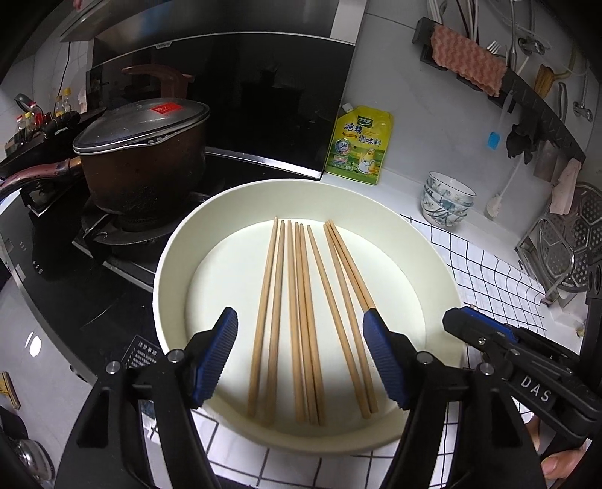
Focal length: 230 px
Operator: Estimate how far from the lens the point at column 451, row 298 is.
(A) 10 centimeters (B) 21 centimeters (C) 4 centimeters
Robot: B
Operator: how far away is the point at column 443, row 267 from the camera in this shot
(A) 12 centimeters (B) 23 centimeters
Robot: B
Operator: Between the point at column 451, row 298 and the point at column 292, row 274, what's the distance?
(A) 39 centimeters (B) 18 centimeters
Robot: B
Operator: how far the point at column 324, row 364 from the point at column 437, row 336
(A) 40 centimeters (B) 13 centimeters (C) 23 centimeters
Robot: B
